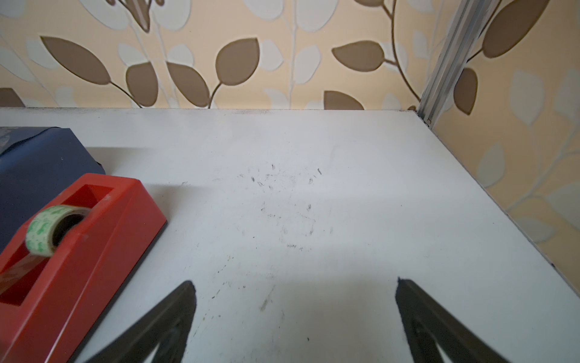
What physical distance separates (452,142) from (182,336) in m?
0.445

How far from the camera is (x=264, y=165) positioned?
12.77 inches

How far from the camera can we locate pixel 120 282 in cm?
18.3

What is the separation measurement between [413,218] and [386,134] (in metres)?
0.198

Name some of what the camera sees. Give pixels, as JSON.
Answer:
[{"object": "box", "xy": [40, 163]}]

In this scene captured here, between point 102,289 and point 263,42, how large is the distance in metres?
0.428

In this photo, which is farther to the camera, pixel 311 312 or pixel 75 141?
pixel 75 141

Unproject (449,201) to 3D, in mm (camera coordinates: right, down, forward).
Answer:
(209, 30, 274)

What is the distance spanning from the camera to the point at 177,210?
255mm

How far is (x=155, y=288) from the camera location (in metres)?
0.189

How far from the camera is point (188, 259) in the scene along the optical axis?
0.689 feet

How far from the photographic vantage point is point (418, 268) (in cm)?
20.5

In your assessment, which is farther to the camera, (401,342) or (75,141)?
(75,141)

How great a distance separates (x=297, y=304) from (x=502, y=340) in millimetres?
166

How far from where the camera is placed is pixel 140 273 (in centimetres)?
19.8

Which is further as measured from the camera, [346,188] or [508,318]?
[346,188]

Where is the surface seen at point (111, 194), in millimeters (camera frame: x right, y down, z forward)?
(-163, 13, 180)

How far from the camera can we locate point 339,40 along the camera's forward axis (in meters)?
0.403
